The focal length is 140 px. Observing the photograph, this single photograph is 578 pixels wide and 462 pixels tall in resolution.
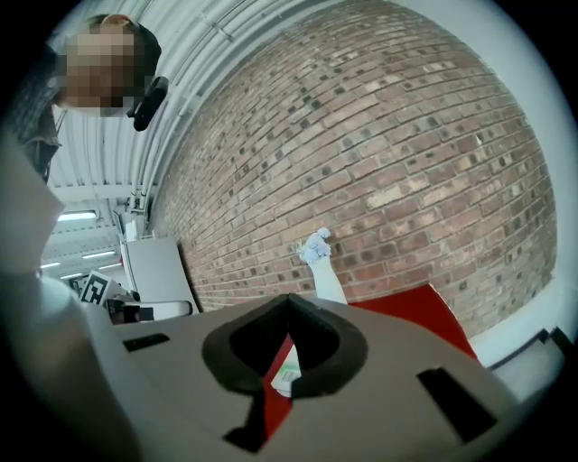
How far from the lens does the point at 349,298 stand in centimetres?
48.0

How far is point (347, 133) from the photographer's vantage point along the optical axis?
42.2 centimetres

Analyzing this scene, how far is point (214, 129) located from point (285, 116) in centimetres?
63.4

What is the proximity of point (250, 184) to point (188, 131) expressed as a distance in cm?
121.7

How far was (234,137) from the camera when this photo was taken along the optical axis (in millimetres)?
703

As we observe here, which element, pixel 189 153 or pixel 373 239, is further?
pixel 189 153

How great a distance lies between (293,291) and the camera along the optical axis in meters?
0.607

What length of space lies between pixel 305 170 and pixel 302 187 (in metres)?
0.071

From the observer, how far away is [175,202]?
1262 mm

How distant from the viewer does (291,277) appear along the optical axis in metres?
0.608

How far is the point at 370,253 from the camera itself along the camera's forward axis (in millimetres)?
432

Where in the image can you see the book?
(287, 370)

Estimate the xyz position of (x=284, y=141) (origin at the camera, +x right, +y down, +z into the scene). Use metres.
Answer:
(-0.015, -0.393, 0.550)

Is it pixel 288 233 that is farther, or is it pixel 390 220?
pixel 288 233

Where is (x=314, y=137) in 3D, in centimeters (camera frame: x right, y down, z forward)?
(11.0, -36.7, 48.4)

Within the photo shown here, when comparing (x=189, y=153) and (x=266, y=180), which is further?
(x=189, y=153)

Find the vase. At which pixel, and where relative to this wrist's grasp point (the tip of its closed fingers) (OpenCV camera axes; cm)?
[326,275], offset (13.2, 10.0, 30.8)

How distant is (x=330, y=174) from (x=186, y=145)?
1.472m

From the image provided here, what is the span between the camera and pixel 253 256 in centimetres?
71.2
